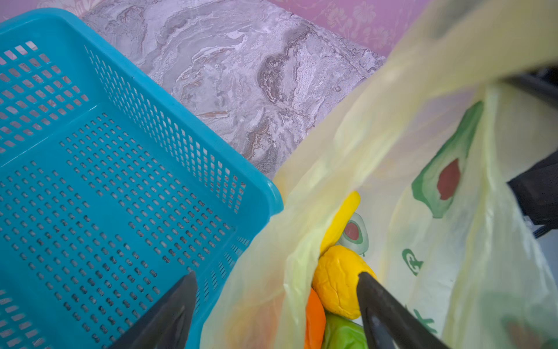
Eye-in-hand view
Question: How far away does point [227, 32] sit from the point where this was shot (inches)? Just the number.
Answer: 15.7

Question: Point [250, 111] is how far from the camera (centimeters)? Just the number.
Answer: 33.9

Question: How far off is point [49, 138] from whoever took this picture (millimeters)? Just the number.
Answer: 268

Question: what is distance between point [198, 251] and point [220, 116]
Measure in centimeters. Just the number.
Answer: 19.6

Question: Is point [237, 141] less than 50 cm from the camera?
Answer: Yep.

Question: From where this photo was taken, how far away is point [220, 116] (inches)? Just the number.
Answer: 12.9

